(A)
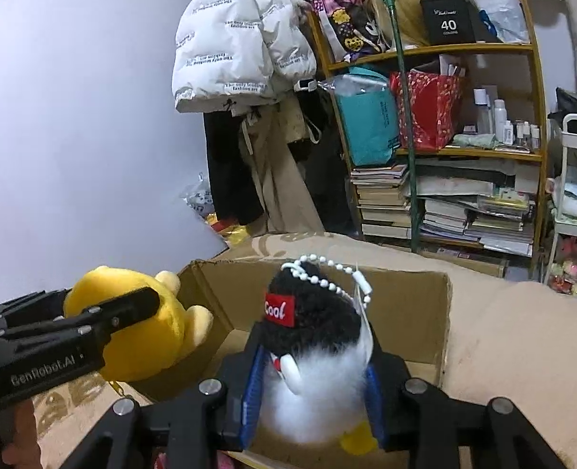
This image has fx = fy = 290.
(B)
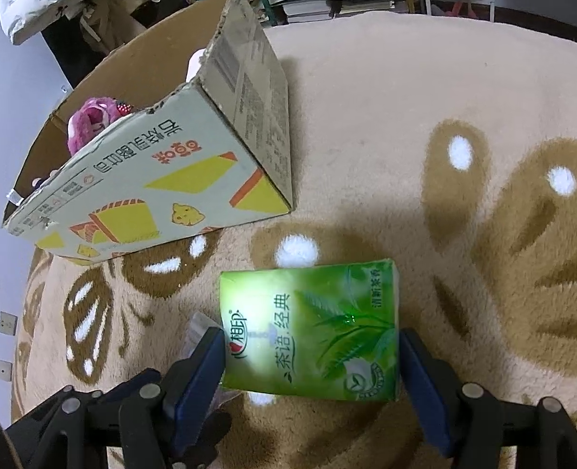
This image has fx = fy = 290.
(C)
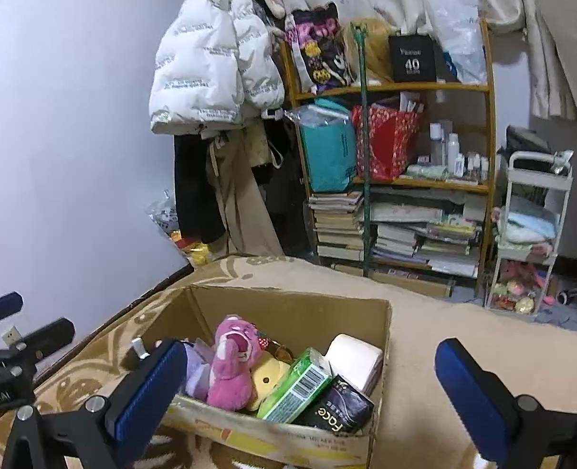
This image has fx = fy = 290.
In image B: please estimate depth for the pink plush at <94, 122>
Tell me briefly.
That's 18.9 cm.
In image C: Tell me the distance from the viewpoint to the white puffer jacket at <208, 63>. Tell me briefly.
About 76.1 cm.
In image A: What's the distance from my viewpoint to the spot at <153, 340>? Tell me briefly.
That's 16.7 cm.
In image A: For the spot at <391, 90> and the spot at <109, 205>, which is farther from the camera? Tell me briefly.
That would be the spot at <109, 205>.
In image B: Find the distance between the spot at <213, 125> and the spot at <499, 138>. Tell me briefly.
roughly 18.0 cm
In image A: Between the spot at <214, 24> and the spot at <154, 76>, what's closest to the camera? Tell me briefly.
That would be the spot at <214, 24>.
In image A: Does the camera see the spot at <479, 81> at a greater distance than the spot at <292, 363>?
yes
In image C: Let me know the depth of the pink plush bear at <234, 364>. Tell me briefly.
I'd estimate 25.8 cm.
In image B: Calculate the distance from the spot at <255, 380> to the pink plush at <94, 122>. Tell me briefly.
I'd say 22.5 cm.
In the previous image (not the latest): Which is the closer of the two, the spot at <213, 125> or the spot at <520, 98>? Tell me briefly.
It's the spot at <213, 125>.
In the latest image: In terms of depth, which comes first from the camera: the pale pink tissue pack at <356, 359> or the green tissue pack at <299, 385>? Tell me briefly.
Closer: the green tissue pack
